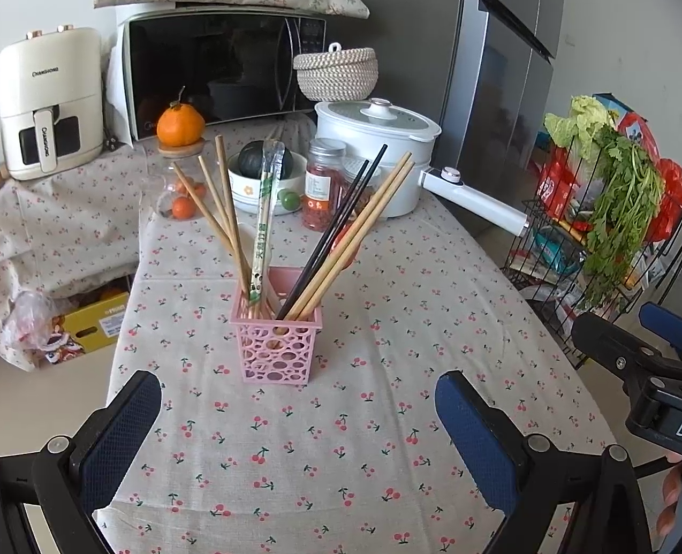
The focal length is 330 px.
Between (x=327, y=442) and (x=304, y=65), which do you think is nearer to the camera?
(x=327, y=442)

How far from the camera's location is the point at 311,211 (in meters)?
0.53

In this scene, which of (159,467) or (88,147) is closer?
(159,467)

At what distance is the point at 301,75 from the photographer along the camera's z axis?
0.56 metres

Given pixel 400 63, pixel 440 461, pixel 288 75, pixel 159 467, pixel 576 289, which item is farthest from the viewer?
pixel 400 63

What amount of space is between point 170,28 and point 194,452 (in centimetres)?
65.1

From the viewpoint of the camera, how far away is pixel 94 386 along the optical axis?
55.0 cm

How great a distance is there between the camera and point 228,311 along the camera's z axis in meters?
0.39

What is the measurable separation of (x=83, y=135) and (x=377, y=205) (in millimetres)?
604

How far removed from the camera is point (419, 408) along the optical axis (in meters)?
0.33

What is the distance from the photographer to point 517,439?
0.240 feet

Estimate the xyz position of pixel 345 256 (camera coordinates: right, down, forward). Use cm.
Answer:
(0.3, -1.6, 25.9)

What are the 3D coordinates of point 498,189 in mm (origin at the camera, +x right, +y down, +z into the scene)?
(621, -336, 1144)

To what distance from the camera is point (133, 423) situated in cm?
7.8

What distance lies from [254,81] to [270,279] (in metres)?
0.53

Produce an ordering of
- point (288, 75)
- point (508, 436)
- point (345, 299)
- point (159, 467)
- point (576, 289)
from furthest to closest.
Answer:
point (288, 75)
point (576, 289)
point (345, 299)
point (159, 467)
point (508, 436)

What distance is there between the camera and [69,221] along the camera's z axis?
1.587ft

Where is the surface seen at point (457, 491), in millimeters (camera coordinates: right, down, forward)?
(120, 205, 256)

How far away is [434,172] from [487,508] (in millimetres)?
524

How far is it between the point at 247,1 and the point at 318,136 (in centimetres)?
32.7

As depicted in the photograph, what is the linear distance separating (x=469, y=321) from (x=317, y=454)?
0.28 m

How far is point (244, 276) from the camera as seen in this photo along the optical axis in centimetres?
28.5

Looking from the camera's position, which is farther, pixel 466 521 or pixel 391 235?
pixel 391 235
